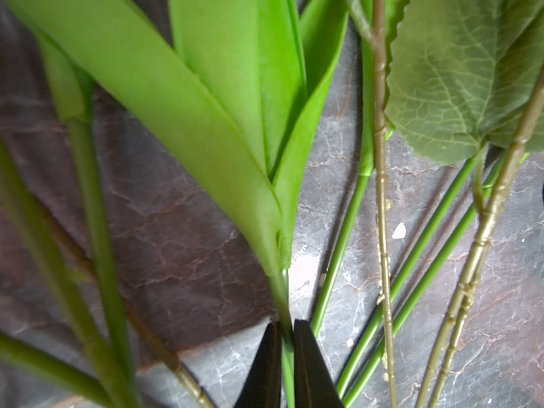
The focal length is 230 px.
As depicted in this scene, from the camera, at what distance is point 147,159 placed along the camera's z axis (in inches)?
3.08

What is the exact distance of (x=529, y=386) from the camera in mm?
217

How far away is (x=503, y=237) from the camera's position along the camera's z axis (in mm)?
149

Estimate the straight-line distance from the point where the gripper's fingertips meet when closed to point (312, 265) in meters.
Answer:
0.03

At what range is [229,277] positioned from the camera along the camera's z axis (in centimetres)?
9.5

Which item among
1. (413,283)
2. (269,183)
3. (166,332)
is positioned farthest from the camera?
(413,283)

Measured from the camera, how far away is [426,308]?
5.48 inches

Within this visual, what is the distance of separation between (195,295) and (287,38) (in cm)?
9.1

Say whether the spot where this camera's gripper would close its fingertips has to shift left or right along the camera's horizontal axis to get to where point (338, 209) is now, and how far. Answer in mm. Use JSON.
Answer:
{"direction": "right", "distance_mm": 24}

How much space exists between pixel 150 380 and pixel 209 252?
0.05m

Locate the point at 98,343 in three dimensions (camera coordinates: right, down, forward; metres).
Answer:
(-0.050, 0.038, 0.070)

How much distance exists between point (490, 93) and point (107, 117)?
0.13 meters

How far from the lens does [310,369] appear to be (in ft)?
0.22

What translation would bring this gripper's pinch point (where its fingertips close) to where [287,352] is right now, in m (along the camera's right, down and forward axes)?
(0.000, 0.013, 0.009)

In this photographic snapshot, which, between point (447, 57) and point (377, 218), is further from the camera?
point (377, 218)

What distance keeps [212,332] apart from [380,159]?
9.6 centimetres

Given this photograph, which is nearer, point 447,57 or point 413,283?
point 447,57

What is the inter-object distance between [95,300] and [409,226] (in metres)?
0.14

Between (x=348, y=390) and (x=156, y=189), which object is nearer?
(x=156, y=189)

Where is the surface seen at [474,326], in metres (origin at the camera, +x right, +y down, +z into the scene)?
(0.153, 0.086, 0.162)

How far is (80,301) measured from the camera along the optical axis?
0.220 feet

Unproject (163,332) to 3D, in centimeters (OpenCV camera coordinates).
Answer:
(-4.2, 4.7, 9.2)

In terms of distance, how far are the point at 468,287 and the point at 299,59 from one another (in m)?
0.11

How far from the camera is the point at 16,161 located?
70mm

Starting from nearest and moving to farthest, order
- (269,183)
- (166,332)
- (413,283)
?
(269,183), (166,332), (413,283)

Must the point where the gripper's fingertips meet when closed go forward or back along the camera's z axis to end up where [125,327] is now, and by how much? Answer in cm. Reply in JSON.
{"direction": "back", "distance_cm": 1.8}

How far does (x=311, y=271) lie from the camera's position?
0.11m
